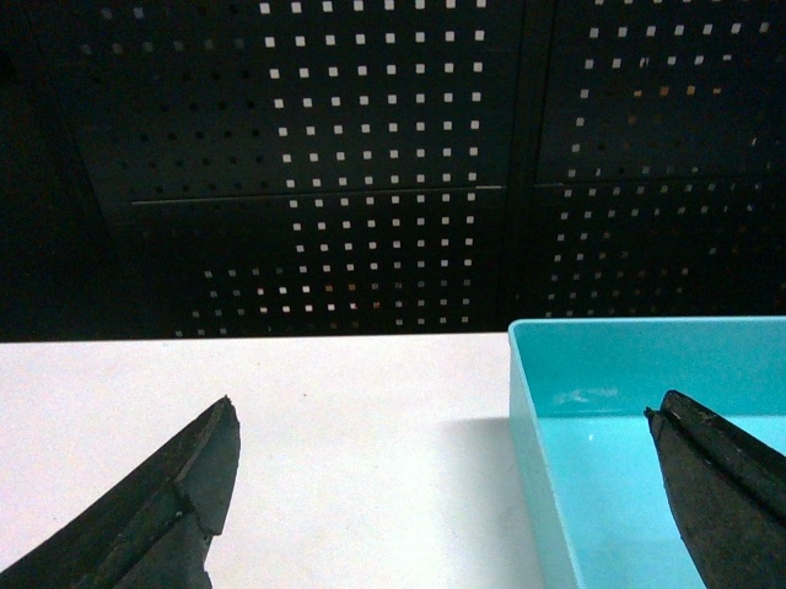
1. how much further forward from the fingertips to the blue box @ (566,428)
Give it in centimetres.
22.7 centimetres
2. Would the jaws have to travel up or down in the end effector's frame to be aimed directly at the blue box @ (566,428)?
down
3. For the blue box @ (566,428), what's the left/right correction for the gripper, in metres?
right 0.127 metres
